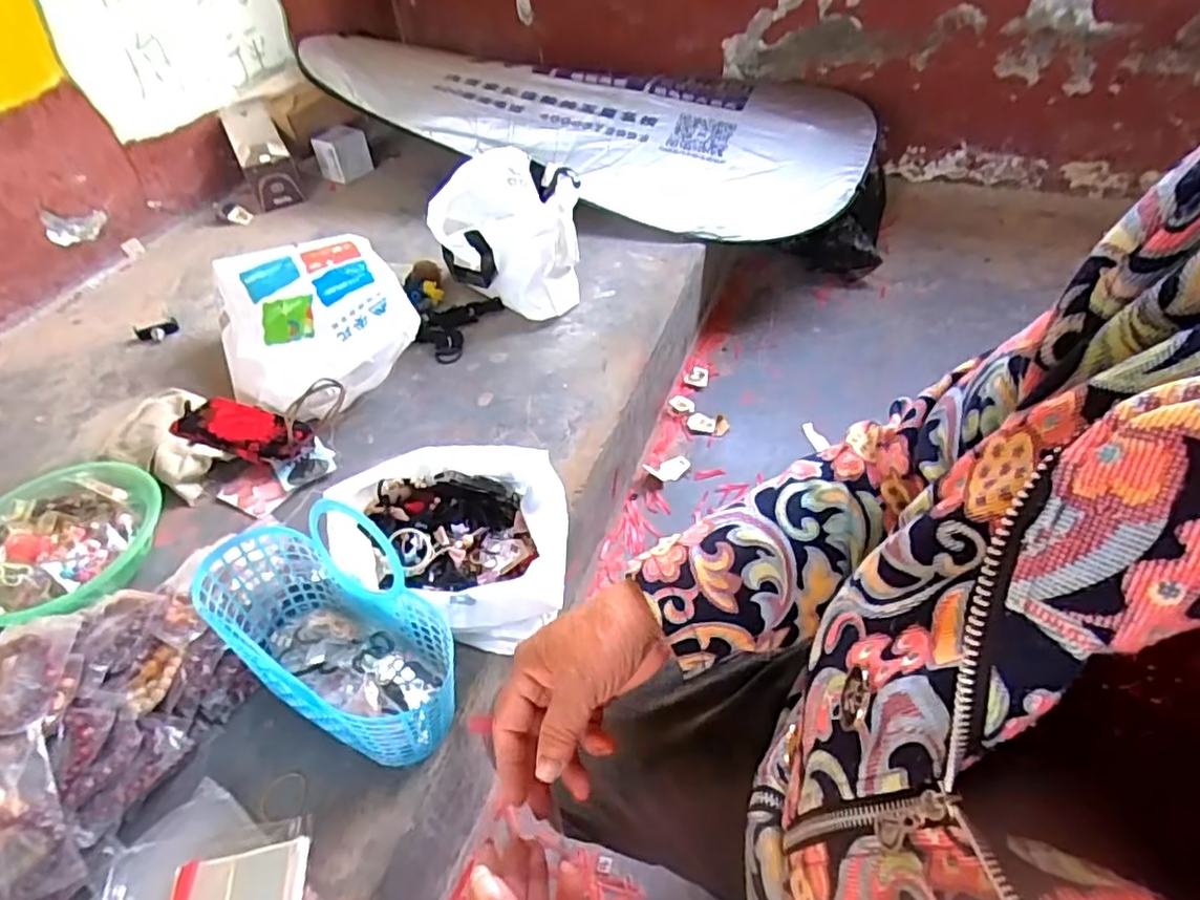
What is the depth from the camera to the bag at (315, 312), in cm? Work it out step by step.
Edge pixels: (220, 322), (420, 322)
Actual size parallel to the image plane: about 32.7 cm
Size in pixels = 420 - 220 = 200 px
Focal length: about 660 px
Distance from the camera = focal length * actual size / size in pixels = 660 * 32.7 / 200 = 107.9 cm
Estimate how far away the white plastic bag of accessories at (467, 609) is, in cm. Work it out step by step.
Edge pixels: (329, 546), (567, 546)
Actual size parallel to the image plane: about 27.5 cm
Size in pixels = 567 - 329 = 238 px
Distance from the camera = focal length * actual size / size in pixels = 660 * 27.5 / 238 = 76.3 cm
